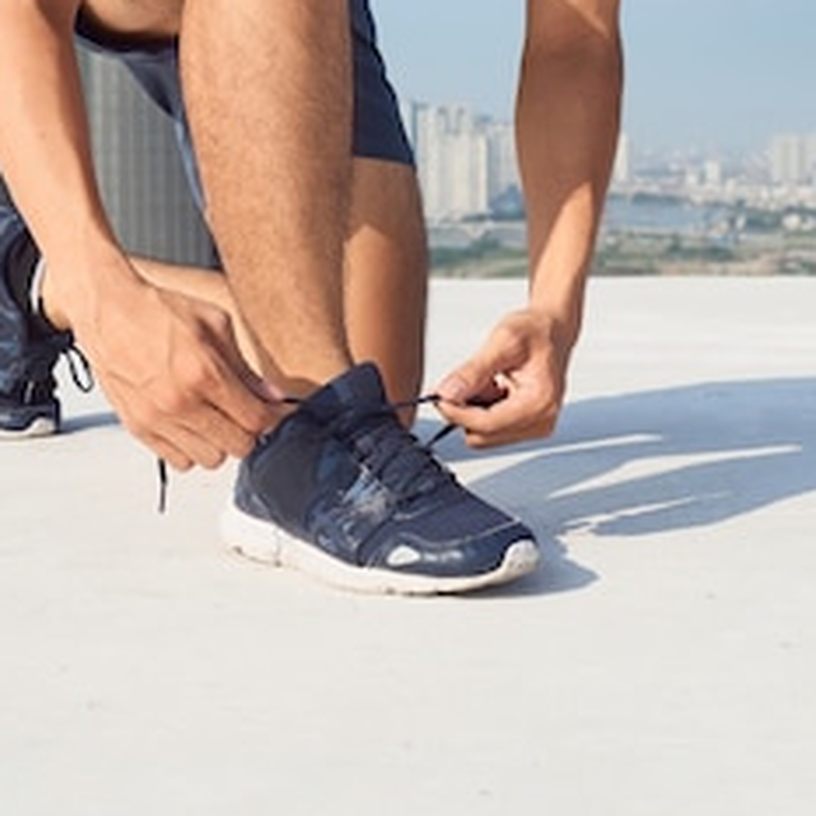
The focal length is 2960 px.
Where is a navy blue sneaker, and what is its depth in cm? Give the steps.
Pixel: (369, 502)
Opposite edges: (250, 457), (537, 565)
Size in pixels = sqrt((537 - 250)^2 + (565 - 457)^2) = 307 px
Physical size ≈ 21.3 cm
Distance from the camera = focal length * physical size / size in pixels = 2960 * 21.3 / 307 = 205.4 cm
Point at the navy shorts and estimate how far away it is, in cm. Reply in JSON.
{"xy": [169, 68], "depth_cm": 253.7}
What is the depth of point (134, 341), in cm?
197.0
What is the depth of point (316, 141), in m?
2.150
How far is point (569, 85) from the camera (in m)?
2.436
